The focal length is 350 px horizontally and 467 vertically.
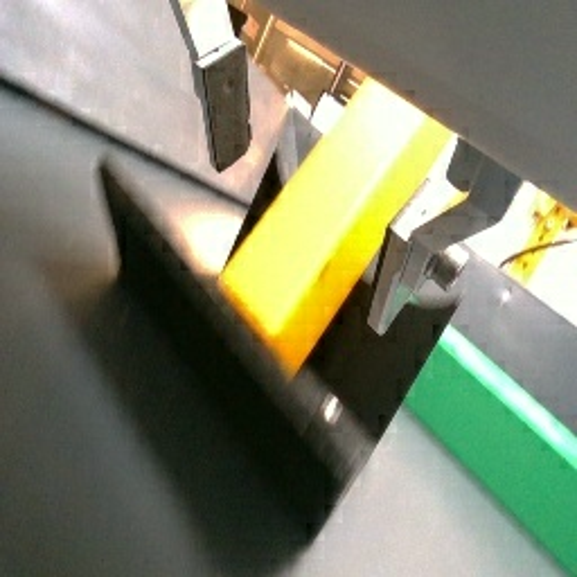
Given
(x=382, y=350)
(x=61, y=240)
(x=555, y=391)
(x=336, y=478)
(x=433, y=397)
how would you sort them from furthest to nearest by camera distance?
(x=555, y=391), (x=433, y=397), (x=382, y=350), (x=61, y=240), (x=336, y=478)

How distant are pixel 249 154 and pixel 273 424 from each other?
0.455 metres

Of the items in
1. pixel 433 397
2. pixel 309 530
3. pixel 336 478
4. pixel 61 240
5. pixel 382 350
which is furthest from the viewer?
pixel 433 397

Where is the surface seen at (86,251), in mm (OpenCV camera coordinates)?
(-89, -13, 159)

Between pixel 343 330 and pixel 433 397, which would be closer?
pixel 343 330

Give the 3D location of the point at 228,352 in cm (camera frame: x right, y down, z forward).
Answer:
(-1.6, 1.4, 10.4)

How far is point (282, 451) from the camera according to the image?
0.103 m

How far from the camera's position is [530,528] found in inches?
9.51

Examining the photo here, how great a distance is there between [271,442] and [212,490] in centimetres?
2.1

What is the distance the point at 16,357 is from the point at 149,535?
5.3 cm

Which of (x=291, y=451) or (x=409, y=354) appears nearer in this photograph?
(x=291, y=451)

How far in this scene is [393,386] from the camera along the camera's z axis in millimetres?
173

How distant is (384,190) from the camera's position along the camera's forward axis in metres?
0.150

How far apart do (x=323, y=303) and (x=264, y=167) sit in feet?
1.418

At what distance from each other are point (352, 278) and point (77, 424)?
11.7 cm

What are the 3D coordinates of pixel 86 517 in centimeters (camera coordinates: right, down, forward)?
(-4.4, 3.9, 7.9)

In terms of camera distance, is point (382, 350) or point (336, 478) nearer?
point (336, 478)

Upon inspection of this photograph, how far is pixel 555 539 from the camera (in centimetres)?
23.5

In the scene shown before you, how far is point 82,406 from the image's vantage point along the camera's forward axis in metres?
0.099

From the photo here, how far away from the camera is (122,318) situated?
0.458ft

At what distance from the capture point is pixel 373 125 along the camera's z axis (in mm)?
153

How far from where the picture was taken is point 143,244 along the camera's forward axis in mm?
122

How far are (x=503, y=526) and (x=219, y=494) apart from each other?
8.39 inches
